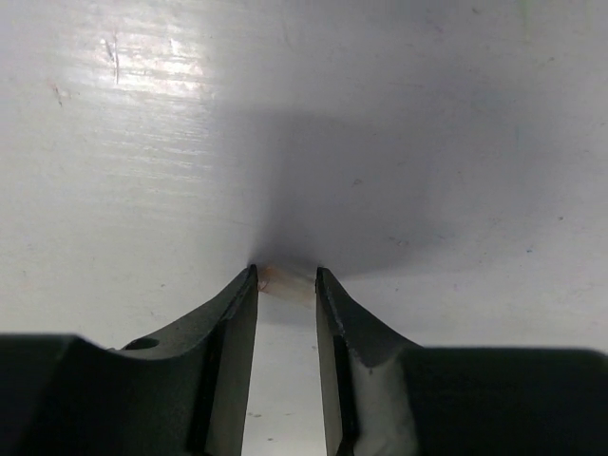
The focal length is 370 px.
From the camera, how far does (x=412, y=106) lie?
10.6 cm

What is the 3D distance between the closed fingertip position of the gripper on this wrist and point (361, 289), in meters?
0.03

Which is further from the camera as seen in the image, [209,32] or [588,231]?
[588,231]

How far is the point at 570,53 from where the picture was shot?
3.83 inches

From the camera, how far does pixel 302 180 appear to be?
0.398ft

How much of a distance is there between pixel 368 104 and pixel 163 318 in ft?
0.42

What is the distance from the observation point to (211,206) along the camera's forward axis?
127mm

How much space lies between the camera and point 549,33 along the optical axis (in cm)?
9.4

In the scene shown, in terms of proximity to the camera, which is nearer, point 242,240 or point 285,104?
point 285,104

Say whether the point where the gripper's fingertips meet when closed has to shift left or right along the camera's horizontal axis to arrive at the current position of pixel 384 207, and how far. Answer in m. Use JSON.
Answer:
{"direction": "right", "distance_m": 0.034}

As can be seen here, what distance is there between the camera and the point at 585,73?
0.331 feet

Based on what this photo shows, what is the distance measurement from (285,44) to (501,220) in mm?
97

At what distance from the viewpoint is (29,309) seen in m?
0.16

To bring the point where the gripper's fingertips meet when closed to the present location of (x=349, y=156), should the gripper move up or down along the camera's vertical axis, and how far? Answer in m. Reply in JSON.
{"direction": "up", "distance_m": 0.041}

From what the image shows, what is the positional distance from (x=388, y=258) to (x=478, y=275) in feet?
0.13

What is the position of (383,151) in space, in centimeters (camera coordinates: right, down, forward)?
(2.5, -2.4, 11.5)

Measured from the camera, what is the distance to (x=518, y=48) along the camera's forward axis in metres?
0.10

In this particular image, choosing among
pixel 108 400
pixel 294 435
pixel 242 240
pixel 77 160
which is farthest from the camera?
pixel 294 435

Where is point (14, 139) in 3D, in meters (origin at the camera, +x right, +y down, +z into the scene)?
(-0.085, -0.027, 0.109)

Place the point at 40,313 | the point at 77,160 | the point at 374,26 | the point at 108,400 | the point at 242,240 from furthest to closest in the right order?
the point at 40,313, the point at 242,240, the point at 77,160, the point at 374,26, the point at 108,400

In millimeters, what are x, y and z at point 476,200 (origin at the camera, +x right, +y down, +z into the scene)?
(60, -10, 128)

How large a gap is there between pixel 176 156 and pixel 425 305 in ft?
0.40

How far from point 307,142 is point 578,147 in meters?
0.09

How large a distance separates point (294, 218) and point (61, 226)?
3.27 inches

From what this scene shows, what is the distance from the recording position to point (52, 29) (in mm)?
91

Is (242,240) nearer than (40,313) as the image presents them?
Yes

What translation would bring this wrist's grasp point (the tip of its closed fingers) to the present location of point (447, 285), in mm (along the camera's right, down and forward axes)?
(68, 6, 8)
